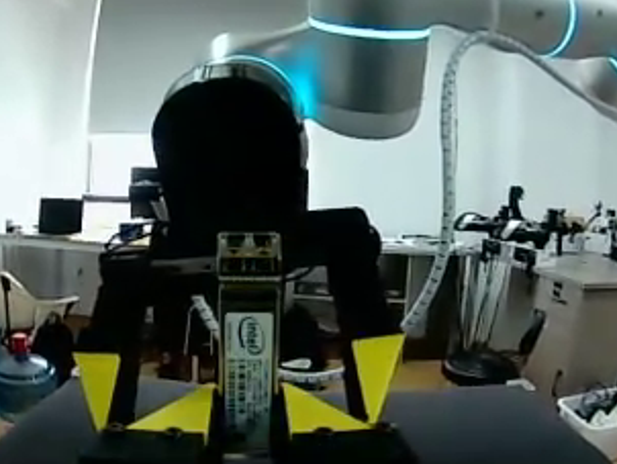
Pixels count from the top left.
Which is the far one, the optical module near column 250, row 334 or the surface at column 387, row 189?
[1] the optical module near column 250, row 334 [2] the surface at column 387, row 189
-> [2] the surface at column 387, row 189
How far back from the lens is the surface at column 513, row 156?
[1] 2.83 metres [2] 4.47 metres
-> [1] 2.83 metres
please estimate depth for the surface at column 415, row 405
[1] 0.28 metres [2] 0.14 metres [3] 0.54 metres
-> [3] 0.54 metres
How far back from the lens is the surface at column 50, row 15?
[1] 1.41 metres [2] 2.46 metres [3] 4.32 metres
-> [2] 2.46 metres
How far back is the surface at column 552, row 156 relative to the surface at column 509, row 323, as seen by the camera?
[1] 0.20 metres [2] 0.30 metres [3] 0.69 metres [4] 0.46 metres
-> [3] 0.69 metres
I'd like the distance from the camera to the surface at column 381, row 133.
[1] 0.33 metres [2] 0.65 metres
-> [1] 0.33 metres
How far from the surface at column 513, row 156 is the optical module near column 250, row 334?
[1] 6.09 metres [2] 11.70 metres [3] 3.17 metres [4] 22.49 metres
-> [3] 3.17 metres
